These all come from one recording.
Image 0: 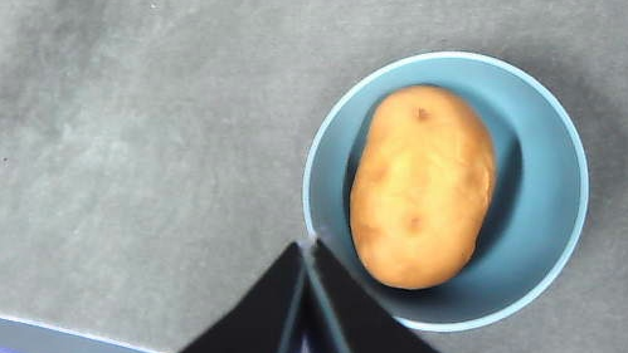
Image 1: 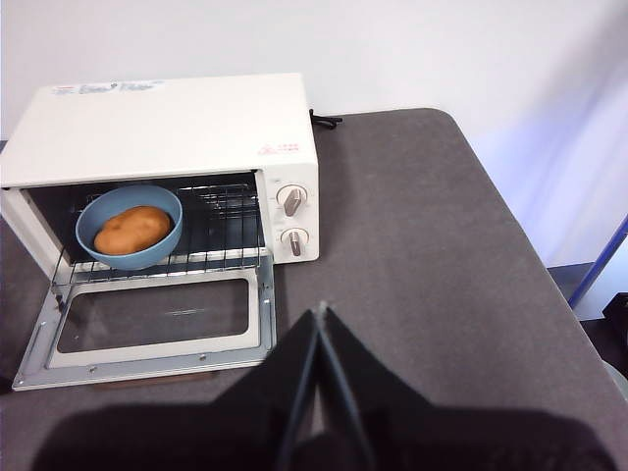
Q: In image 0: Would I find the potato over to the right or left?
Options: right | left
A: right
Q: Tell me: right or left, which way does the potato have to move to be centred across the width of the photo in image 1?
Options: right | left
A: right
